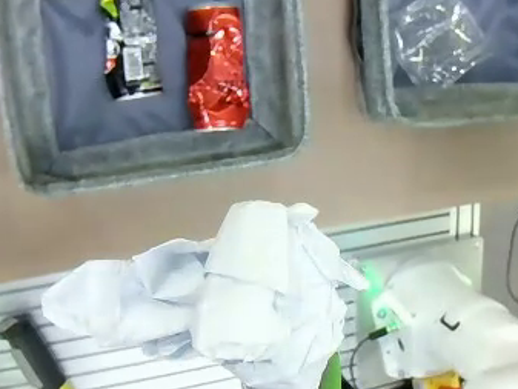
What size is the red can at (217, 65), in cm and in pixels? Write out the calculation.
Physical span ≈ 12.3 cm
Edges: (215, 4), (220, 129)
Span in pixels = √((220 − 215)² + (129 − 4)²) = 125 px
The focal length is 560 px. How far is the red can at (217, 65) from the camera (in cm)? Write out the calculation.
Distance from the camera = focal length × physical span / span in pixels = 560 × 12.3 / 125 = 55.1 cm
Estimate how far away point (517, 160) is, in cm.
71.2
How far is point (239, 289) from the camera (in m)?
0.11
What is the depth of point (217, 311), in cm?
10.5
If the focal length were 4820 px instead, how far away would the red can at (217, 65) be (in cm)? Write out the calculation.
Distance from the camera = focal length × physical span / span in pixels = 4820 × 12.3 / 125 = 474.3 cm
